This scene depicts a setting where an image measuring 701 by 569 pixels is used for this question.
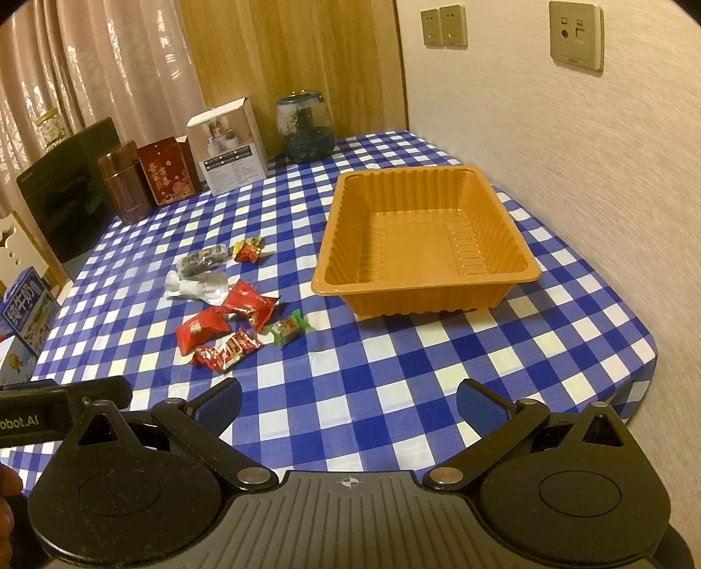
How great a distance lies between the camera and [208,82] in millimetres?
599

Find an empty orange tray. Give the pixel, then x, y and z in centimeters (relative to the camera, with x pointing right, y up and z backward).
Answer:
[421, 289], at (6.6, 1.2, -29.4)

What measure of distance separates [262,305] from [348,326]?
10.0 cm

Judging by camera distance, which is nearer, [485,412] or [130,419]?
[130,419]

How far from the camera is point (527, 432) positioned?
2.66 inches

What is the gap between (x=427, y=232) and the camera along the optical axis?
444mm

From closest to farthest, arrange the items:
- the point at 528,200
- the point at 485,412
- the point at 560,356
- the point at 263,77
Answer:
the point at 485,412
the point at 560,356
the point at 528,200
the point at 263,77

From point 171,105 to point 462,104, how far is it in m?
1.440

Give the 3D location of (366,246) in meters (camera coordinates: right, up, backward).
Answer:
(0.024, 0.076, -0.437)

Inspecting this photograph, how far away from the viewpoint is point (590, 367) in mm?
251

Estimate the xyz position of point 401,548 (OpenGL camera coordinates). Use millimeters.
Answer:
(8, -37, -39)

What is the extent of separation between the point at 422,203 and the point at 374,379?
30.5 centimetres

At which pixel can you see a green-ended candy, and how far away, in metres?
(288, 328), 0.336 metres

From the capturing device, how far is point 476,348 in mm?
296

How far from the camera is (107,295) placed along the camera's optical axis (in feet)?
1.528

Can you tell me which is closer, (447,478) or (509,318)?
(447,478)

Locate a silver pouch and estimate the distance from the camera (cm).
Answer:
(200, 287), 41.1 cm

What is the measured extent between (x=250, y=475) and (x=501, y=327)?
0.305 meters

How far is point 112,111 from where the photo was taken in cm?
112.5

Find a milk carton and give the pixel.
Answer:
[26,313]

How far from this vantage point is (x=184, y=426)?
0.071 meters
